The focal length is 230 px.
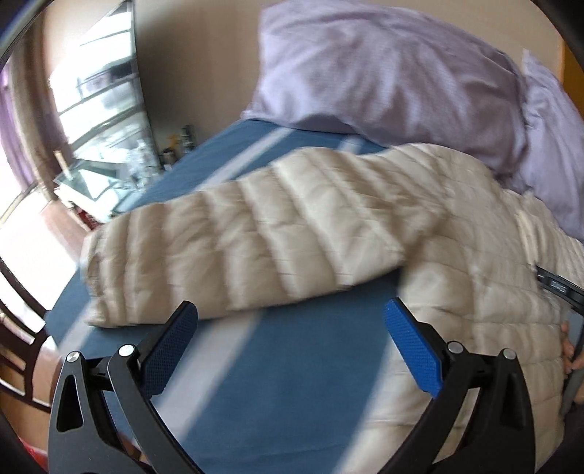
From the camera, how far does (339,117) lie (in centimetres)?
33.5

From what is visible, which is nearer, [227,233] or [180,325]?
[180,325]

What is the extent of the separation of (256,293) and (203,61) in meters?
0.724

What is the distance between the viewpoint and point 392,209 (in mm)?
194

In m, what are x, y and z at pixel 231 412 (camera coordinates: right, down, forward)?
(-0.039, 0.113, 0.109)

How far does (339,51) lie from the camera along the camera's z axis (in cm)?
28.9

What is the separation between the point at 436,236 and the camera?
18.1 centimetres

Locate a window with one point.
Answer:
(99, 109)

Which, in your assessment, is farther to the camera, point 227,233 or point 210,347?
point 227,233

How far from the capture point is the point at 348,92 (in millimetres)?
313

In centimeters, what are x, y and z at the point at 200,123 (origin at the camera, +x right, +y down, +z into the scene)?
(-32.1, -40.1, 67.4)

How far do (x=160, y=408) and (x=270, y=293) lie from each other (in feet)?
0.408

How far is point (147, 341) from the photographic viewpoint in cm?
6.7

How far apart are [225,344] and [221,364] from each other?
0.015 metres

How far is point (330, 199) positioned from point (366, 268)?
0.232ft

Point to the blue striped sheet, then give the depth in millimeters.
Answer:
(274,383), 125 millimeters

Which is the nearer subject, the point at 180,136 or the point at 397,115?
the point at 397,115

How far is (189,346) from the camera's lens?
0.139 metres

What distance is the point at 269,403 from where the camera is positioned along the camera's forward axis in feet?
0.378
